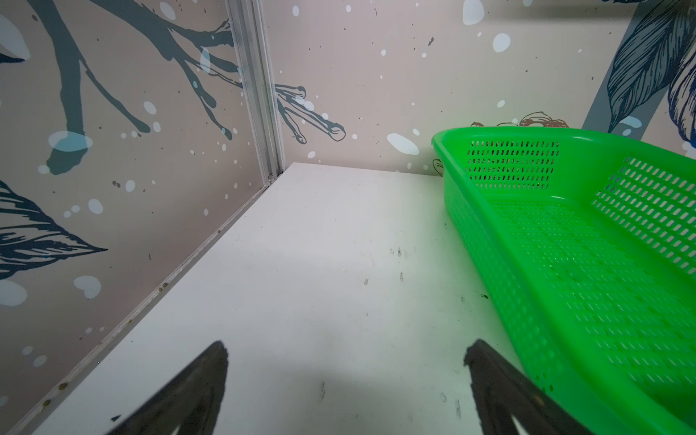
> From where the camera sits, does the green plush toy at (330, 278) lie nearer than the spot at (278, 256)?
Green plush toy not found
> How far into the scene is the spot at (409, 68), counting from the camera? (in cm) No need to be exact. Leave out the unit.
41
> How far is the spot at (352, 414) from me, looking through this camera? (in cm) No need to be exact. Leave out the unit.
17
